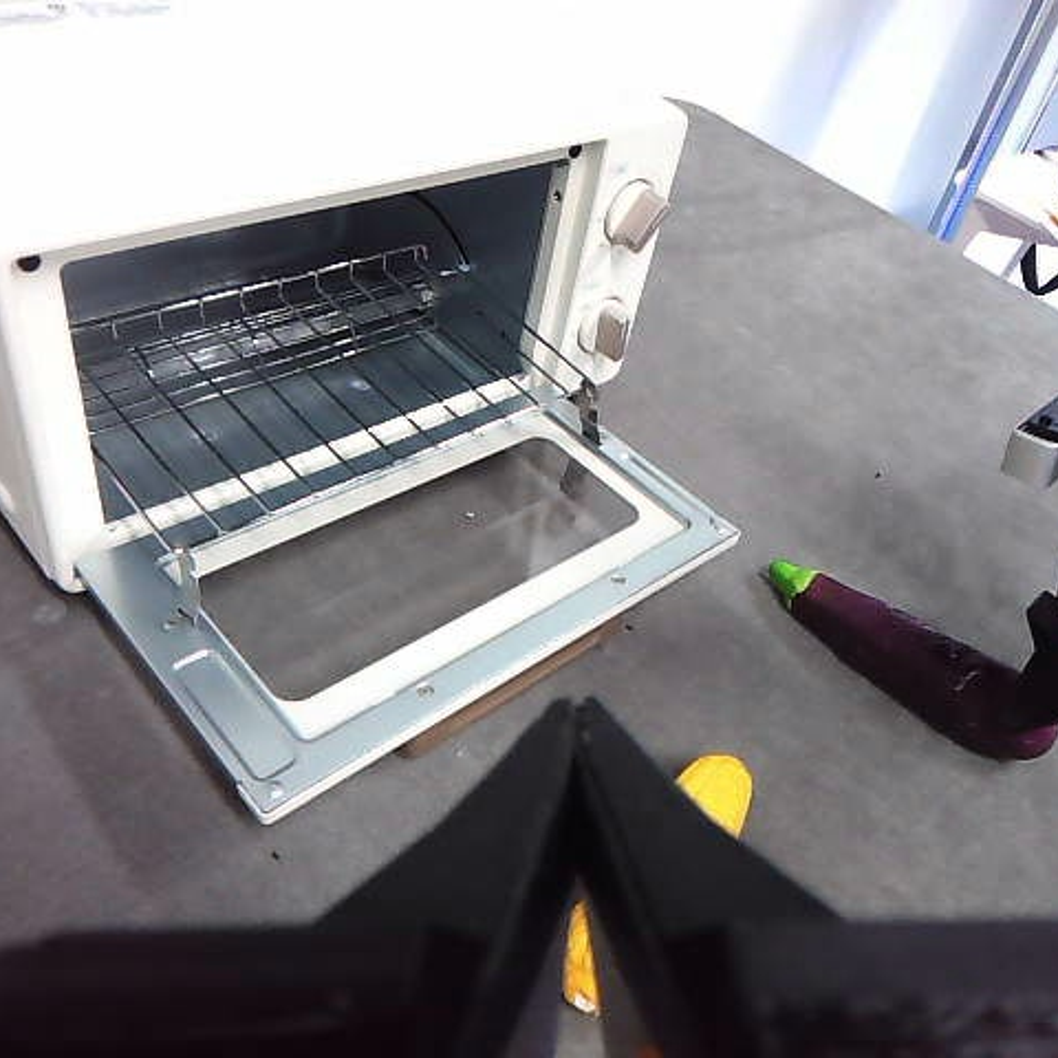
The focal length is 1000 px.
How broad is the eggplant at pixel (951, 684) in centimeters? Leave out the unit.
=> 4.3
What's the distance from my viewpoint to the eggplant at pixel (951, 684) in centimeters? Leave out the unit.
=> 51.9
